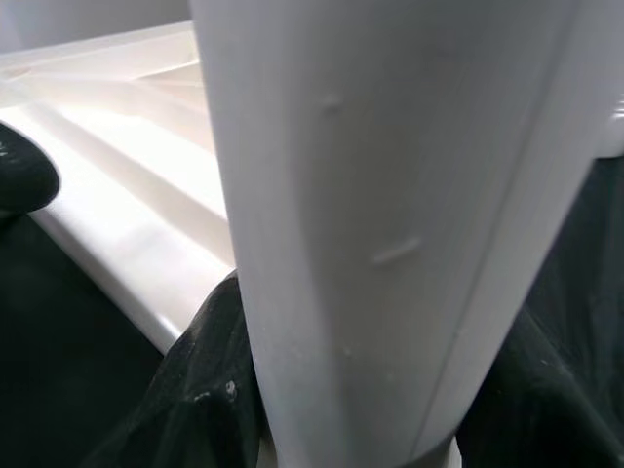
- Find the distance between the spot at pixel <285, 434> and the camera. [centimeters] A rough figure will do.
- I'd estimate 6 cm.
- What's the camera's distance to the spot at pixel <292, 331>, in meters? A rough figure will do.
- About 0.06 m from the camera.
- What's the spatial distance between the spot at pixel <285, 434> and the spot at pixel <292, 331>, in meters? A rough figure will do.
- I'd say 0.02 m.
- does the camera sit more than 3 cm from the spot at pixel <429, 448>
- Yes.
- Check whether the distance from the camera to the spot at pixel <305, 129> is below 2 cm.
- No.
